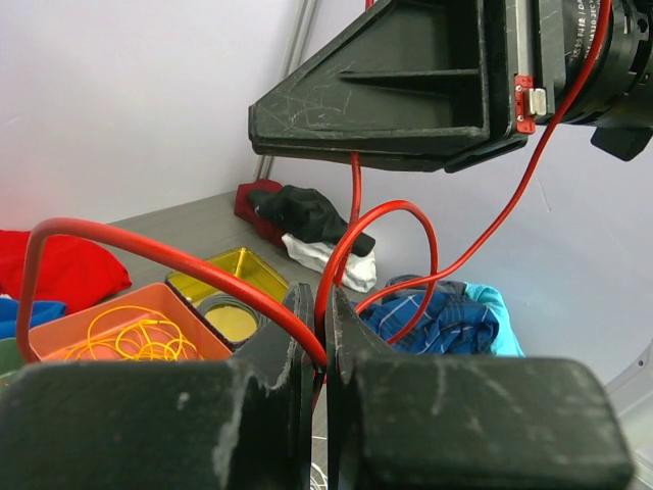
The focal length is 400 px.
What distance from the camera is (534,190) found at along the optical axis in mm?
678

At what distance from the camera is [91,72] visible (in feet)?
1.87

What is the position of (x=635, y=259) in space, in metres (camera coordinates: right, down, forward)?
(0.485, 0.020, 0.624)

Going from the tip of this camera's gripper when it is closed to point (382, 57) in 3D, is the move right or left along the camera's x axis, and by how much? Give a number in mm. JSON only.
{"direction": "right", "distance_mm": 23}

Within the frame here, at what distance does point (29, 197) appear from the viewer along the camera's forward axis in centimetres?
60.2

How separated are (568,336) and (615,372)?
0.300 ft

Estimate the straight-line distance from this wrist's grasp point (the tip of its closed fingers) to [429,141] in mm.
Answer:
68

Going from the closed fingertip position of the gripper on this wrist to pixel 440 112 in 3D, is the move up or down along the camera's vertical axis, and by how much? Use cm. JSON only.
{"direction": "up", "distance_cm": 6.8}

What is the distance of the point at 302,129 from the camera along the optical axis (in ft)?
0.44

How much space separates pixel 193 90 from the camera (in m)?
0.72

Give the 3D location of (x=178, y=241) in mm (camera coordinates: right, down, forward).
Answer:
(-287, -11, 768)

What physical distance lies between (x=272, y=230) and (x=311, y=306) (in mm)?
734

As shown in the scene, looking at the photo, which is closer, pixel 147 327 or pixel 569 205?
pixel 147 327

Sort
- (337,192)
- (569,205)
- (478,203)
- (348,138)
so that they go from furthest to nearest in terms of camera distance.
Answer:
(337,192)
(478,203)
(569,205)
(348,138)

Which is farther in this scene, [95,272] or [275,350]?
[95,272]

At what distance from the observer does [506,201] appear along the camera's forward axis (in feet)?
2.32

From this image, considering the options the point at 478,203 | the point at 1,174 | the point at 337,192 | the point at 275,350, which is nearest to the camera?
the point at 275,350

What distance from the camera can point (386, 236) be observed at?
0.87 meters

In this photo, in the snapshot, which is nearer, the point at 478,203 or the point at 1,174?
the point at 1,174

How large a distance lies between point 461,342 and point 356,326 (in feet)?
1.89

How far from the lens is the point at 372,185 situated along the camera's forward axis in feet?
2.79

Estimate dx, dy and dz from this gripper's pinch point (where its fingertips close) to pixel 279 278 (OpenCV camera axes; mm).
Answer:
(-82, 37, 561)

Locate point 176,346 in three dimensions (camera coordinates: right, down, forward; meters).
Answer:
(-0.218, 0.143, 0.574)

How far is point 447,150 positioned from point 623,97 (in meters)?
0.09

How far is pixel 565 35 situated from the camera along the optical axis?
147mm

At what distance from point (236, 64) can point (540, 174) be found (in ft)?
1.92

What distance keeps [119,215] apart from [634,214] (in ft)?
2.88
